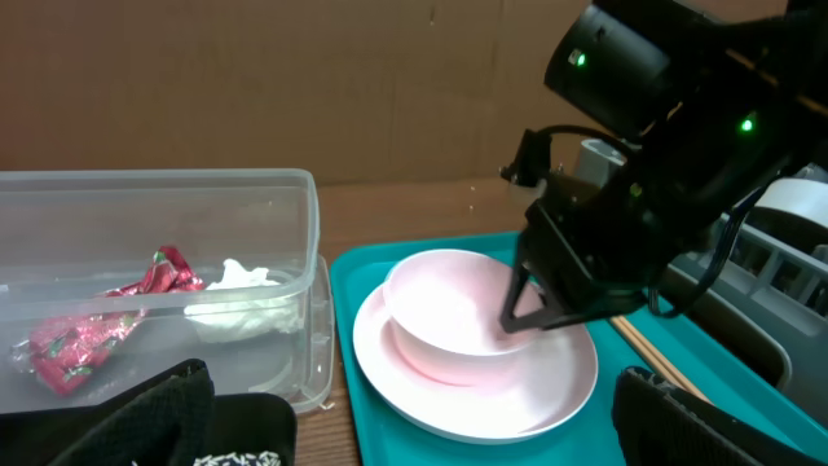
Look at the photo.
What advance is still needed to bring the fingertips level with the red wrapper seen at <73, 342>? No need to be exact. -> ~13 centimeters.
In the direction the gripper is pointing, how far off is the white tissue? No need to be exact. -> ~12 centimeters.
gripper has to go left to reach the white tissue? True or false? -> True.
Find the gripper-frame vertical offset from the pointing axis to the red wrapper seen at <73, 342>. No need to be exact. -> Down by 10 centimeters.
